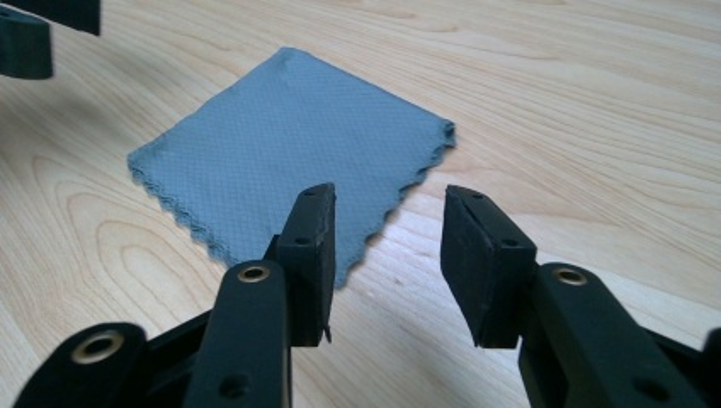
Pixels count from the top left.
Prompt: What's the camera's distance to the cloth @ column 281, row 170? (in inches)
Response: Around 7.0 in

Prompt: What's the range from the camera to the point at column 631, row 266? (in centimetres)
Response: Around 13.9 cm

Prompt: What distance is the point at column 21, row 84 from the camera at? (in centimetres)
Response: Around 25.0 cm

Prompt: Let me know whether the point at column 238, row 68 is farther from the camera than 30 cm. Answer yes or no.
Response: No

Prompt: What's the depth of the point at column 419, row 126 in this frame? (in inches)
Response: Around 7.3 in

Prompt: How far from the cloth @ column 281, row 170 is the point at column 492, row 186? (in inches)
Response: Around 3.9 in

